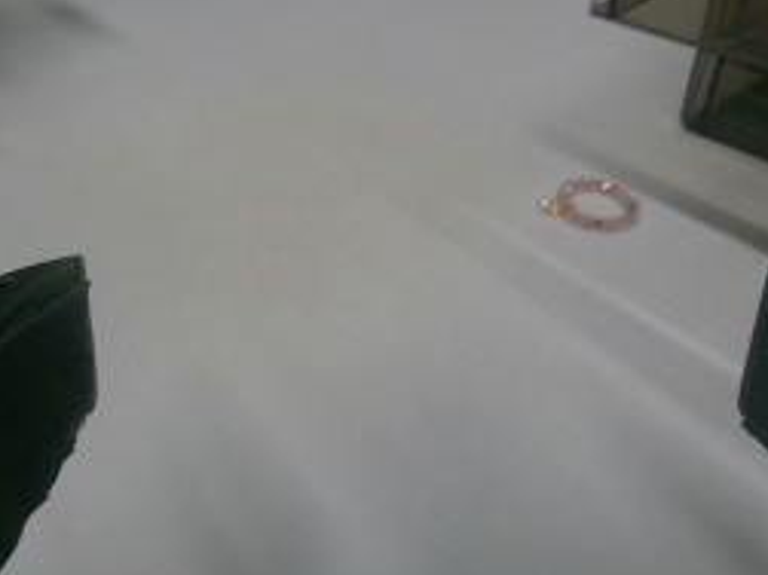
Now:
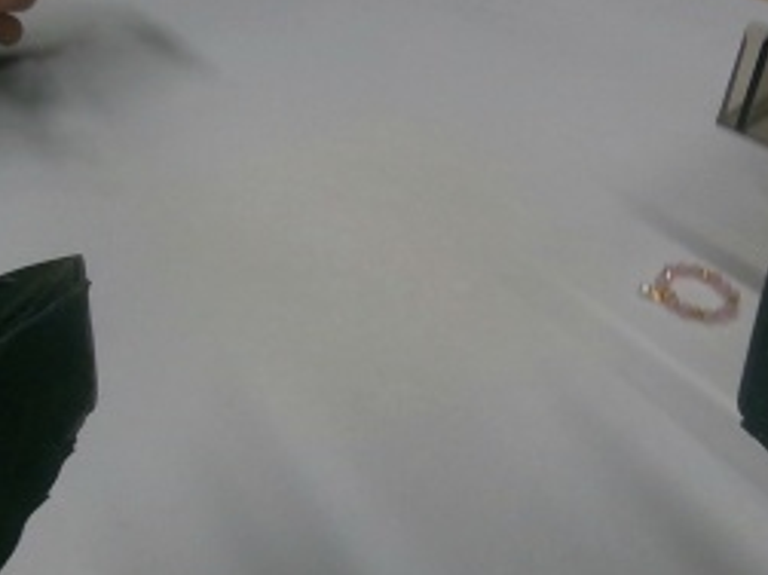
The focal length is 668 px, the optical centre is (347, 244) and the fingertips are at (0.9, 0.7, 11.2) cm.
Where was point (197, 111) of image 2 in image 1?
[101, 76]
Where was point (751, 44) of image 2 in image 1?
out of view
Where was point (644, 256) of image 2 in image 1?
[543, 174]
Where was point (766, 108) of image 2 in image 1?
out of view
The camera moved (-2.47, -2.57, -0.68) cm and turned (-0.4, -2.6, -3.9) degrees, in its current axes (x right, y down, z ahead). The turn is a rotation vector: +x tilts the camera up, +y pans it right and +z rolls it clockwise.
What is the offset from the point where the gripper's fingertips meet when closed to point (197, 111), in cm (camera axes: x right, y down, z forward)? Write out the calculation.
In image 1: (101, 76)
Lens distortion: small
With the camera's turn undone = (101, 76) rotated by (0.4, 2.6, 3.9) degrees = (146, 58)
Parallax in y = 58 - 111 = -53 px
Pixels from centre = 58 - 244 = -186 px
Depth = (focal length × move down - pixels from centre × move ahead) / parallax = (668 × (-2.57) - (-186) × (-0.68)) / (-53) = (-1716.76 - 126.48) / (-53) = -1843.24 / (-53) = 34.8 cm
Right of the camera = (x - centre x) × depth / focal length = (197 - 347) × 34.8 / 668 = -7.8 cm
Down from the camera = (y - centre y) × depth / focal length = (111 - 244) × 34.8 / 668 = -6.9 cm
From the fingertips = (right, down, depth) - fingertips = (-7.8, -6.9, 34.8) - (0.9, 0.7, 11.2) = (-8.7, -7.6, 23.6) cm
Would closing now pinch that exact spot? no
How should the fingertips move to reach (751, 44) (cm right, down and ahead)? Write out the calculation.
In image 1: out of view, so can't triangulate
Depth ≈ 17.2 cm
Right of the camera = (x - centre x) × depth / focal length = (751 - 347) × 17.2 / 668 = 10.4 cm
Down from the camera = (y - centre y) × depth / focal length = (44 - 244) × 17.2 / 668 = -5.1 cm
From the fingertips = (right, down, depth) - fingertips = (10.4, -5.1, 17.2) - (0.9, 0.7, 11.2) = (9.5, -5.8, 6.0) cm
Would closing now pinch that exact spot? no
